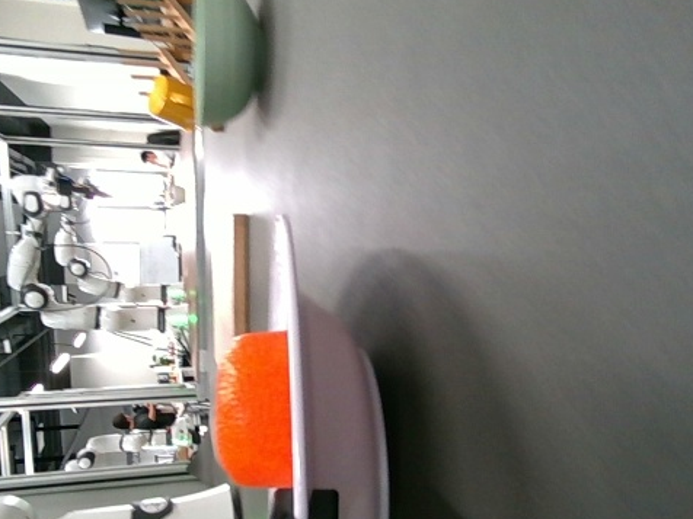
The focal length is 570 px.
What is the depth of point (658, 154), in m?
0.10
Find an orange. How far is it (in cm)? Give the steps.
Position in the image: (251, 396)
Edges: (250, 333), (254, 486)
Span in pixels = sqrt((254 - 250)^2 + (486 - 333)^2) = 153 px
Physical span ≈ 5.8 cm
Distance from the camera = focal length * physical span / span in pixels = 570 * 5.8 / 153 = 21.6 cm
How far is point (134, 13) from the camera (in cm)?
101.1
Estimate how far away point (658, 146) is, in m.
0.10
